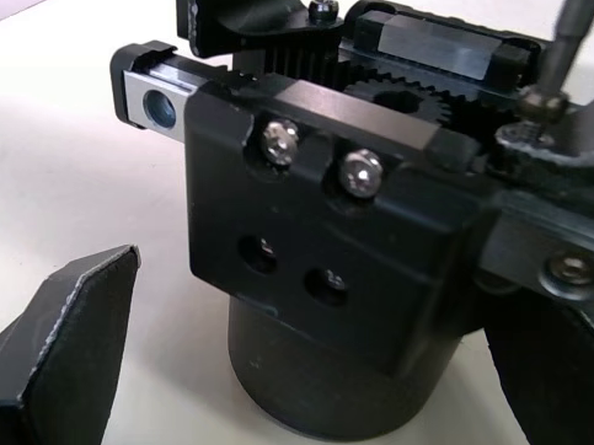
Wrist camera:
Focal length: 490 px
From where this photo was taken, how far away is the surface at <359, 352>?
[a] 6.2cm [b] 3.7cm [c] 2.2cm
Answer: [a] 6.2cm
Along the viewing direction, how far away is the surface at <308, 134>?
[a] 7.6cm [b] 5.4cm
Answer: [b] 5.4cm
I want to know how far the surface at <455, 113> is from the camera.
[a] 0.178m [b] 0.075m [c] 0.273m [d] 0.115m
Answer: [b] 0.075m
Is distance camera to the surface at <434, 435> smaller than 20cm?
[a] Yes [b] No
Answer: [a] Yes
